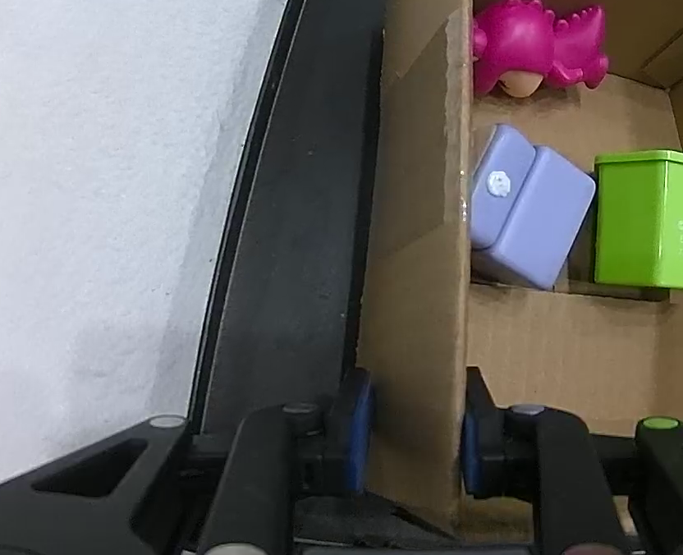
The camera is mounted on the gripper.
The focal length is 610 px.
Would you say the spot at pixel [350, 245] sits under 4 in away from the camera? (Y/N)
N
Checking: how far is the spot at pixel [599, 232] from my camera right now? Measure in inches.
I'd say 8.3 in.
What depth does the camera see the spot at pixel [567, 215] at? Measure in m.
0.189 m.
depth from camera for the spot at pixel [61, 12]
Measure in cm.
Roughly 22.4 cm.
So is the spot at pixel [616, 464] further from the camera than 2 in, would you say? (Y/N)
Y
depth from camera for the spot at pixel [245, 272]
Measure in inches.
Roughly 8.5 in from the viewpoint.
